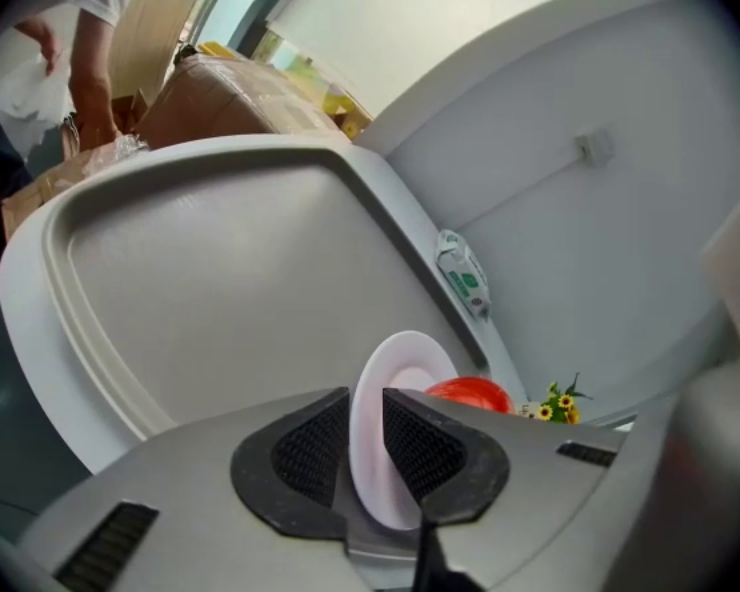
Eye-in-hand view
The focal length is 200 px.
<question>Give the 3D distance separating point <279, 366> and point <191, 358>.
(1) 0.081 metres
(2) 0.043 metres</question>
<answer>2</answer>
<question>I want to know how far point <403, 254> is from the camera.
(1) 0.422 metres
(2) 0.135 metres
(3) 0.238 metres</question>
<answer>3</answer>
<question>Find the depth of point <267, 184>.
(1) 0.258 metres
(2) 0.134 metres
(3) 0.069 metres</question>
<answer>2</answer>
